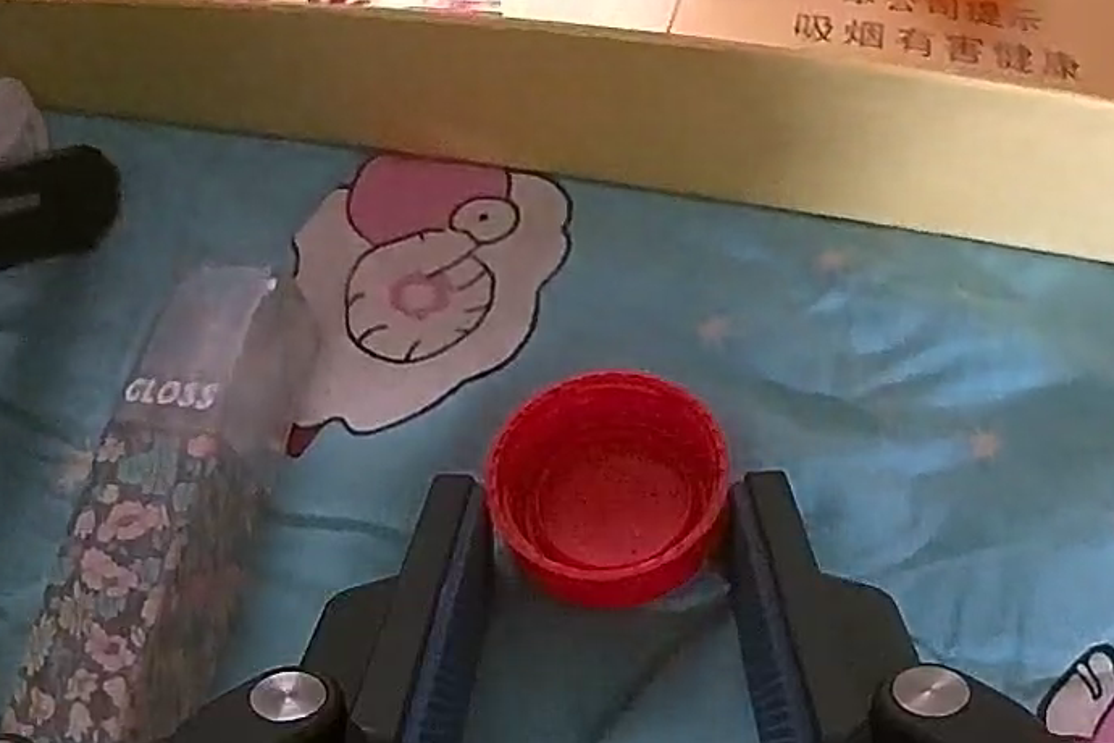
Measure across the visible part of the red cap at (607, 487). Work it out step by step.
Actual span ≈ 3.0 cm
Endpoints: (607, 370), (607, 609)
Apparent span = 609 - 370 = 239 px
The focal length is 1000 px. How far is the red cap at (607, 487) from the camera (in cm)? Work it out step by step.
Distance = focal length · actual span / apparent span = 1000 · 3.0 / 239 = 12.6 cm
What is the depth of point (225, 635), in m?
0.119
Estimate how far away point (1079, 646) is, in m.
0.110
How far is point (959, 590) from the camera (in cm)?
11.7
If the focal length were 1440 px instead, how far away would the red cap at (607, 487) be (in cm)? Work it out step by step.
Distance = focal length · actual span / apparent span = 1440 · 3.0 / 239 = 18.1 cm
